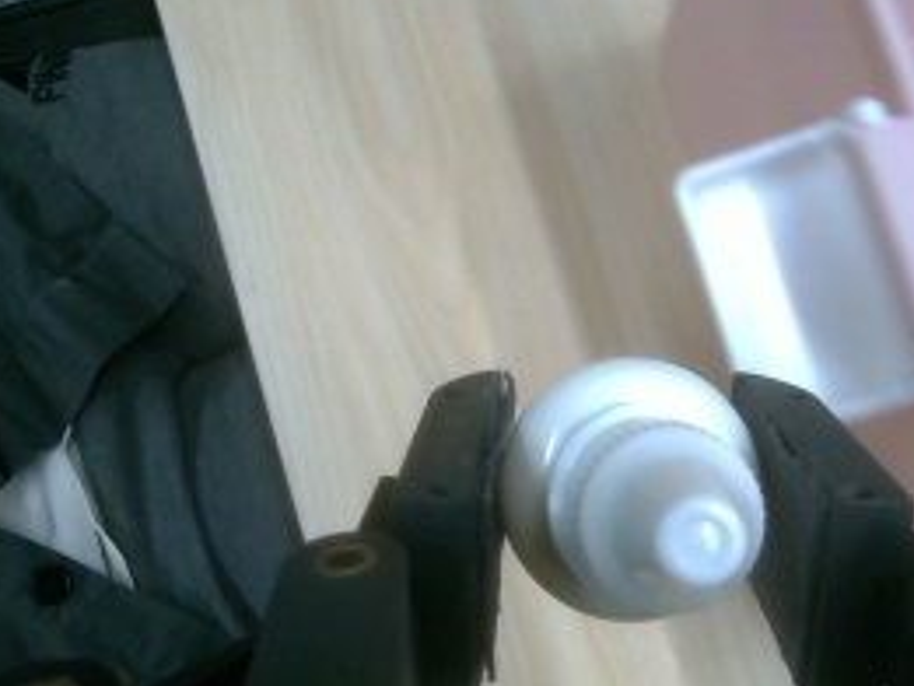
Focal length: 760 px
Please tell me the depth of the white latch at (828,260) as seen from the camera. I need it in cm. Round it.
12 cm.
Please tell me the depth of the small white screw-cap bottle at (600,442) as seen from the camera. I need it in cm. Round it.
8 cm.
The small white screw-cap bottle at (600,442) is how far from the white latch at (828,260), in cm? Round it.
6 cm.
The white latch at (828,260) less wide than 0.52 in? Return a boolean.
False
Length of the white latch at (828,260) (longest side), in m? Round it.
0.05 m.
